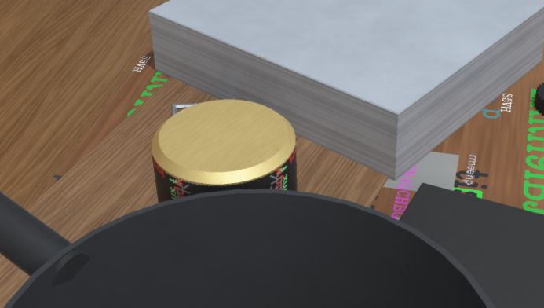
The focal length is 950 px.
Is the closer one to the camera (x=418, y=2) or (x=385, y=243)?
(x=385, y=243)

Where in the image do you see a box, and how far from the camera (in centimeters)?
[353,49], 66.7 centimeters

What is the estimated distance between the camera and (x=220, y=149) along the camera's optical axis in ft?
1.55

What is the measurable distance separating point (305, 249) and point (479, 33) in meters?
0.30

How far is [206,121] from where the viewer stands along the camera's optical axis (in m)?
0.49

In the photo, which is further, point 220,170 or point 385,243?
point 220,170

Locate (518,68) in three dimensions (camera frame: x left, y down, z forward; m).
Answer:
(-0.187, -0.065, 0.718)

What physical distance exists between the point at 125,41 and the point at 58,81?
20.7 cm

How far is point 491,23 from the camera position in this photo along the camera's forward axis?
69.1 centimetres

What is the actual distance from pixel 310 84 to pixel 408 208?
0.409 feet

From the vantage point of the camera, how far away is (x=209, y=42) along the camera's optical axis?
2.275 ft

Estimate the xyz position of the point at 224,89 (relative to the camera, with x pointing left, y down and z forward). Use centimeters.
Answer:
(3.5, -4.8, 70.8)

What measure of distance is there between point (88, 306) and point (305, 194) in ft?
0.36

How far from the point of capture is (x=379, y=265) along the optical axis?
0.43m

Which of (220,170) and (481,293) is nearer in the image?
(481,293)

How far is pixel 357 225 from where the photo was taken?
428 mm

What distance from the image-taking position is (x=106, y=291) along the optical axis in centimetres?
43.3

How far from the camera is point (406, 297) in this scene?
1.409 feet
